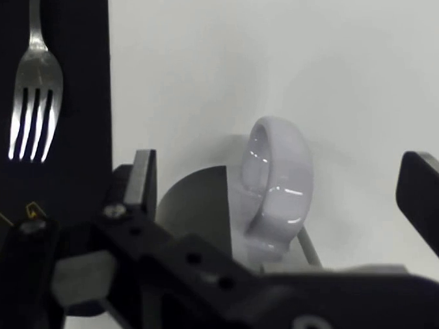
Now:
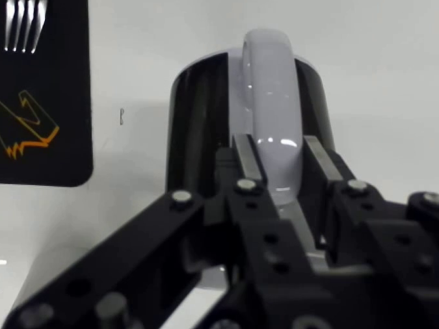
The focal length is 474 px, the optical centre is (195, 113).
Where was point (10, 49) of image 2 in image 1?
[16, 157]
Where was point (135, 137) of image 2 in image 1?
hidden
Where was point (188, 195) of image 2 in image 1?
on the gripper
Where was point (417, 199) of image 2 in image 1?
on the gripper
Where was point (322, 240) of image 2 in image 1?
on the gripper
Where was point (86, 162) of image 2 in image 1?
hidden
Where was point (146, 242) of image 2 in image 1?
on the gripper
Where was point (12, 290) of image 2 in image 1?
out of view
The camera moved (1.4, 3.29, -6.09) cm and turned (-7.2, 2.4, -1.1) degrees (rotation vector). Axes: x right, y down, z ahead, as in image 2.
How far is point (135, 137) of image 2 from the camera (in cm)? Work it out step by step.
Match in image 1: hidden, so can't triangulate
Depth ≈ 37.2 cm
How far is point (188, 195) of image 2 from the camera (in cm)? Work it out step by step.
Match in image 1: it moves with the camera, so can't triangulate
Depth ≈ 12.0 cm
